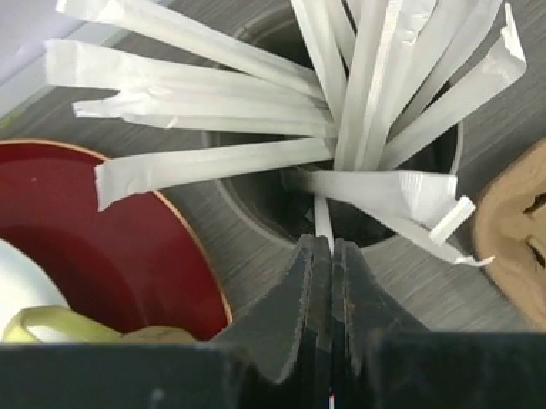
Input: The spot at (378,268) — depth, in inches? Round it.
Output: It's about 14 inches away.
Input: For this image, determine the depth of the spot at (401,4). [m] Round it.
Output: Maybe 0.17 metres.
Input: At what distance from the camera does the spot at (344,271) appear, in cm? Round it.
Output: 12 centimetres, roughly.
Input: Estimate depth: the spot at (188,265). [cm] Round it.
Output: Somewhere near 38 centimetres.
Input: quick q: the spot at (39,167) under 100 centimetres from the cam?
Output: yes
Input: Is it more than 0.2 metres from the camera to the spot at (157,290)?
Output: yes
